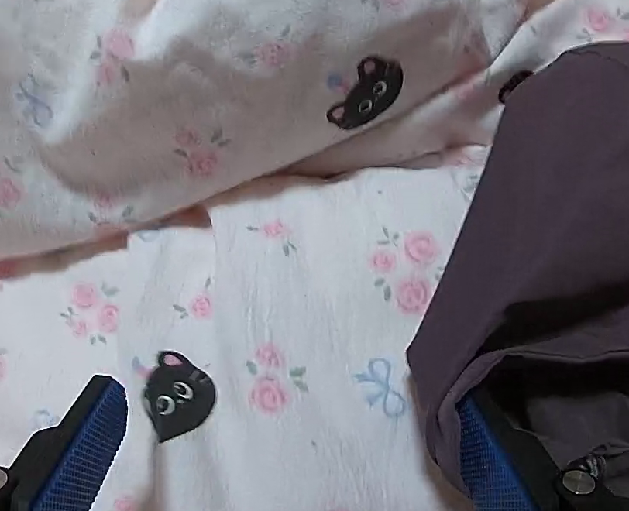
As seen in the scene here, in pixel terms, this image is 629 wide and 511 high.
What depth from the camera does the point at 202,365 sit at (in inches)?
5.66

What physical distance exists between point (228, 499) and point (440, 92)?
16.0cm

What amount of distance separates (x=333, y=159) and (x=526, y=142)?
7.4 cm

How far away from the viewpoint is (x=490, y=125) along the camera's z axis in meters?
0.18

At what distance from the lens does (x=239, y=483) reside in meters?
0.12

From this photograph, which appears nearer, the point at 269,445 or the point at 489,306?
the point at 489,306

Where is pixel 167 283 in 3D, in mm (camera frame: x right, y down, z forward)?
(-51, 10, 161)

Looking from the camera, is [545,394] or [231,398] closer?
[545,394]

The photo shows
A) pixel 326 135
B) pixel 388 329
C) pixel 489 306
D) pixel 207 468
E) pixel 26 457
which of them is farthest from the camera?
pixel 326 135

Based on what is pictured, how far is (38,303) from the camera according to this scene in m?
0.17

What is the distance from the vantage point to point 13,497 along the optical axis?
6.2cm

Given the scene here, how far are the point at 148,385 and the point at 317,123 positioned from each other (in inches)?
4.15

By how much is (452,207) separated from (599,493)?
113 millimetres

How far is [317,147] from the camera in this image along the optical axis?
0.17 metres

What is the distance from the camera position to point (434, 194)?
16.5 cm

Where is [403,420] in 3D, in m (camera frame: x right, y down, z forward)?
(0.027, 0.048, 0.132)

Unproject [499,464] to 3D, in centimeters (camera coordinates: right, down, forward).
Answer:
(3.5, 3.9, 7.8)

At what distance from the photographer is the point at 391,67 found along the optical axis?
158mm

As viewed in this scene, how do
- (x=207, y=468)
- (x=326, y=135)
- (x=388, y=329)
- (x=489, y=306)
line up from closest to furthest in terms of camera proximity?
1. (x=489, y=306)
2. (x=207, y=468)
3. (x=388, y=329)
4. (x=326, y=135)

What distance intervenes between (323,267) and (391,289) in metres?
0.02

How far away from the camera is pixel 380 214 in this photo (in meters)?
0.17

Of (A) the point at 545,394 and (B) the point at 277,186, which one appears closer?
(A) the point at 545,394

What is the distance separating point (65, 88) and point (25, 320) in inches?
3.72
